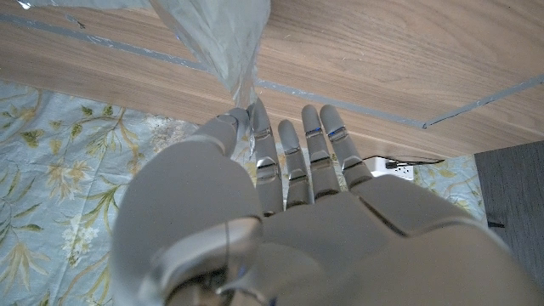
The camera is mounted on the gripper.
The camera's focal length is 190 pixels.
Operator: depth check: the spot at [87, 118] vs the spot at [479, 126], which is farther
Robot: the spot at [87, 118]
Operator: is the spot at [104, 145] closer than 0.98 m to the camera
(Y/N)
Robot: Y
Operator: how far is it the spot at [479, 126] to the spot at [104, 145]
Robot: Around 0.833 m.
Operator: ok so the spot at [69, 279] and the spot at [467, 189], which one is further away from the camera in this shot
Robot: The spot at [467, 189] is further away.
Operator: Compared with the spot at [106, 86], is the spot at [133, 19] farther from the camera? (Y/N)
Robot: N
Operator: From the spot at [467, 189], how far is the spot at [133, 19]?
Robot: Just about 0.923 m.
